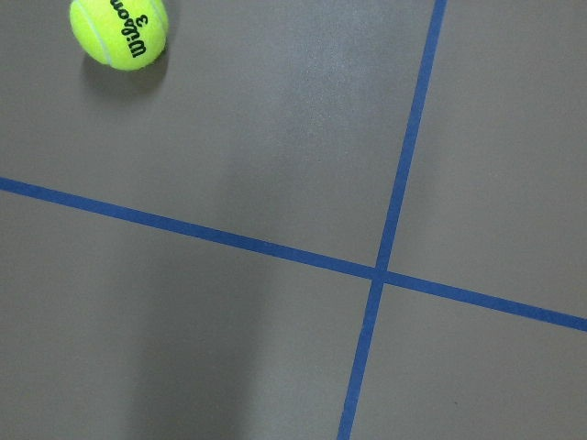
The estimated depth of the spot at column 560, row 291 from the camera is 35.1 centimetres.
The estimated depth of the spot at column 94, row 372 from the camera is 33.3 centimetres.
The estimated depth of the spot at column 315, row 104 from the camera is 35.8 centimetres.
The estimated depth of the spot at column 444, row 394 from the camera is 34.0 centimetres.
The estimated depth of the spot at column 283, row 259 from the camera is 34.6 centimetres.
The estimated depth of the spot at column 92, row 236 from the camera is 34.2 centimetres.
